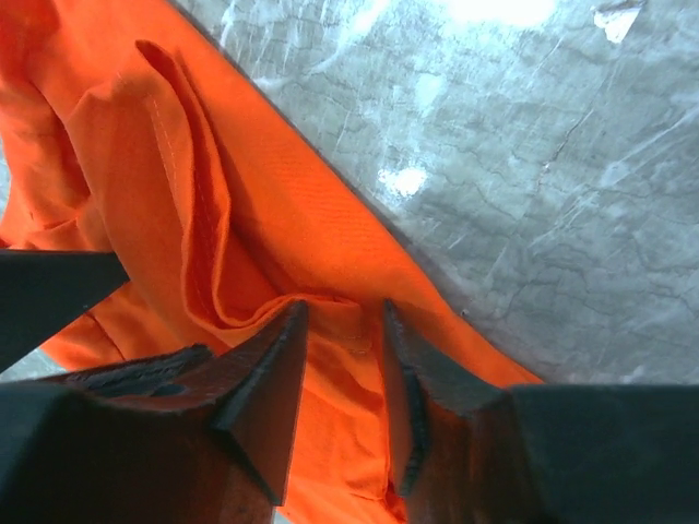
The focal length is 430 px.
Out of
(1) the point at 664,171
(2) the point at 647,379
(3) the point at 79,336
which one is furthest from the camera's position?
(3) the point at 79,336

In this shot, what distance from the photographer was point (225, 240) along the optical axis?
146mm

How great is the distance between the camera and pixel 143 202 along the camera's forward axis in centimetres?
15.8

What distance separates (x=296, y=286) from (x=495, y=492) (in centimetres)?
12.5

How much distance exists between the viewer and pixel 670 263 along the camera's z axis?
0.11 m

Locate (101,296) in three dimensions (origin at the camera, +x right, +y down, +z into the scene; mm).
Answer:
(-115, 16, 190)

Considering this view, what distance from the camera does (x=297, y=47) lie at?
0.13 metres

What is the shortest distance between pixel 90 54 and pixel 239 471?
0.16 meters

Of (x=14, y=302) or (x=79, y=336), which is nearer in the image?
(x=14, y=302)

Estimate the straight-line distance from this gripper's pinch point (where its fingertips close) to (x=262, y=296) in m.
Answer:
0.03

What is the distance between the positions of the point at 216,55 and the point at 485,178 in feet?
0.31

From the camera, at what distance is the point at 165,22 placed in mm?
139

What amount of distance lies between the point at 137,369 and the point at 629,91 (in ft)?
0.48

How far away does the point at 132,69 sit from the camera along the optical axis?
0.437 ft

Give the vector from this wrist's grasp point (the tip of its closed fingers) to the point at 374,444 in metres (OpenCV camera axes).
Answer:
(0.011, 0.051, 0.010)

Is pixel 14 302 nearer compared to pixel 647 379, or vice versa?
pixel 647 379

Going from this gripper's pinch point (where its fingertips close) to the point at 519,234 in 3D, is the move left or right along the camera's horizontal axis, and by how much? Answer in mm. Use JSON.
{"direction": "right", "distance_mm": 53}

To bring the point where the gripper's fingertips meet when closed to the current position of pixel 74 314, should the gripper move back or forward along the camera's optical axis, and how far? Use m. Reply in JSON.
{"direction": "forward", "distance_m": 0.036}

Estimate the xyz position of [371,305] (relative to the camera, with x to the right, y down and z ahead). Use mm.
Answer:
(5, 15, 145)

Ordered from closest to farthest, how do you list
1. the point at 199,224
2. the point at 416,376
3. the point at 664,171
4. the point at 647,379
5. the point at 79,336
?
the point at 416,376
the point at 664,171
the point at 647,379
the point at 199,224
the point at 79,336

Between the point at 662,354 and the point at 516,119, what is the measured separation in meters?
0.08

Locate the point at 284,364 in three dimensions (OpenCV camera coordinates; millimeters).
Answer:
(-19, 26, 109)

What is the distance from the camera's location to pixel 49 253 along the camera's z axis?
171 mm

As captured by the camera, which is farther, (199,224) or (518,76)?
(199,224)

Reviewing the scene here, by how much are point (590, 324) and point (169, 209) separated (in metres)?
0.15

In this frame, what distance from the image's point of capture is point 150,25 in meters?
0.14

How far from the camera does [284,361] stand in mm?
109
